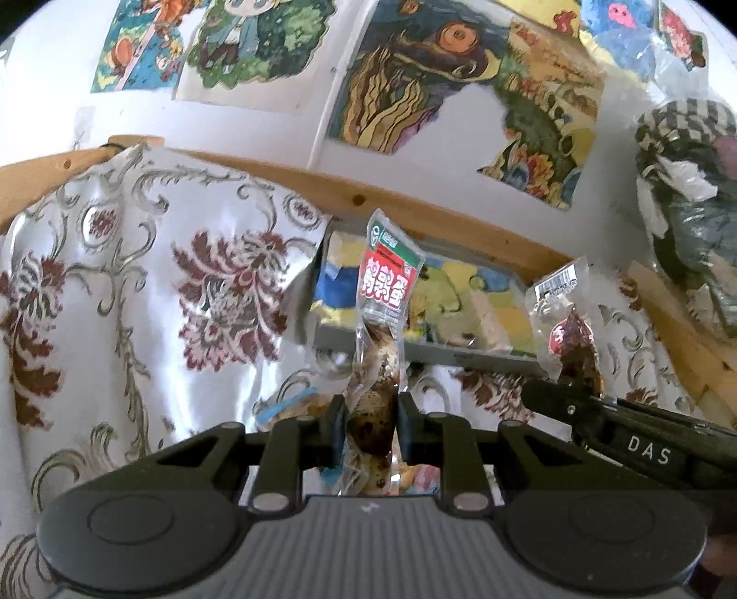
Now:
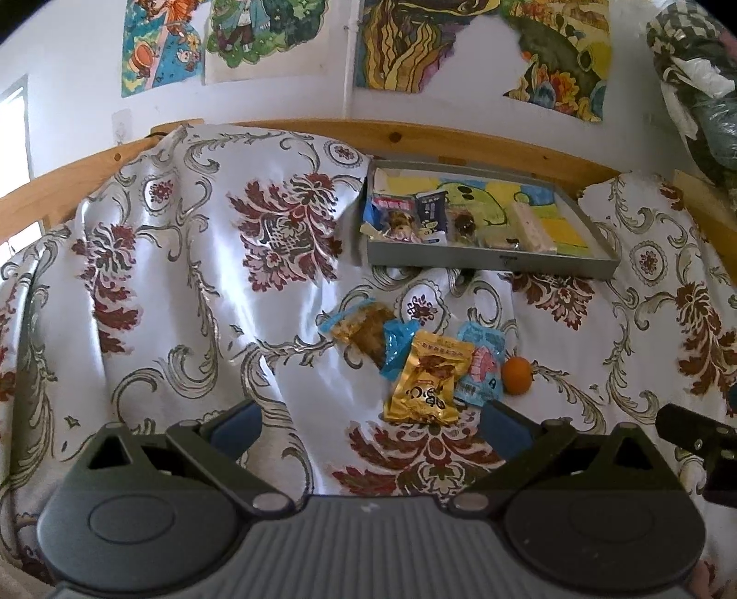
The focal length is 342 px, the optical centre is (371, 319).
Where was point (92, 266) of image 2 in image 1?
[15, 308]
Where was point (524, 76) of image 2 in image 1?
[502, 154]
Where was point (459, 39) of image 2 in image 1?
[446, 104]
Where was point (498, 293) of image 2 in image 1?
[448, 394]
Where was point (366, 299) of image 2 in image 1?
[307, 388]
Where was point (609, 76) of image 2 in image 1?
[586, 163]
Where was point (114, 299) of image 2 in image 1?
[35, 355]
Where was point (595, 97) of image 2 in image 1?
[567, 183]
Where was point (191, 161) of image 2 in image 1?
[139, 194]
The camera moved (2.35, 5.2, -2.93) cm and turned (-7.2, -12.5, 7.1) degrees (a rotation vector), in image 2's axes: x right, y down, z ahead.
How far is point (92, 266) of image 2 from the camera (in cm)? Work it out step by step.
Same point in image 1: (15, 308)
Lens distortion: too large to triangulate
Estimated depth ≈ 24.9 cm
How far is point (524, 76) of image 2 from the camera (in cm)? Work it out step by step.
Same point in image 1: (502, 154)
Lens distortion: too large to triangulate
Estimated depth ≈ 49.6 cm
